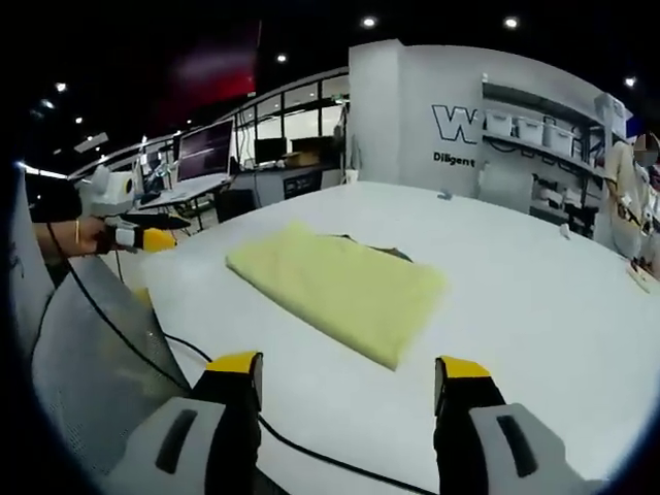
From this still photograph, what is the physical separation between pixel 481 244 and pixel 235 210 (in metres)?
2.68

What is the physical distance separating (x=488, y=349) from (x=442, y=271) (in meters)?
0.18

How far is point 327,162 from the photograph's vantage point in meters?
2.62

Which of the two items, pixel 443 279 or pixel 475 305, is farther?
pixel 443 279

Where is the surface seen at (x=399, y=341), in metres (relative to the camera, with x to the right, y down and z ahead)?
(0.067, 0.097, 0.231)

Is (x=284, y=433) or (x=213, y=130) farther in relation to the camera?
(x=213, y=130)

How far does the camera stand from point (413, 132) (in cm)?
235.3

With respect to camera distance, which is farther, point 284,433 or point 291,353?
point 291,353

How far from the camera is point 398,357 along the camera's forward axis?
0.696 ft

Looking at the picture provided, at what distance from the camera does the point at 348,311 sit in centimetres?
28.1

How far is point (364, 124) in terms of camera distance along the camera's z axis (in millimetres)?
2434

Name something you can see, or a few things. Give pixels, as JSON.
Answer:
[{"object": "grey curved sheet", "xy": [98, 351]}]

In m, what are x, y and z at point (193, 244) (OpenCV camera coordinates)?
(-0.403, -0.034, 0.496)

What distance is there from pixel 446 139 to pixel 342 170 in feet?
4.62

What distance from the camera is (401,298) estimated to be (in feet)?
0.98

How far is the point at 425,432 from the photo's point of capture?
5.27 inches

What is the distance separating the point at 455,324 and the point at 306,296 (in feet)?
0.69

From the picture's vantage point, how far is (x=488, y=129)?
146.1 cm
